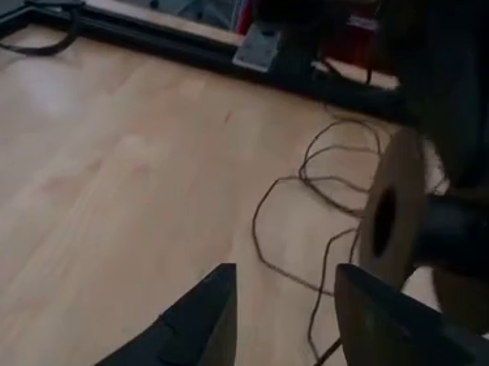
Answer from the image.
Determine whether the gripper is lined up with the spool located at (459, 232) to a tolerance of 4 cm.

No

How far must the jaws travel forward to reach the level of the spool located at (459, 232)?

3 cm

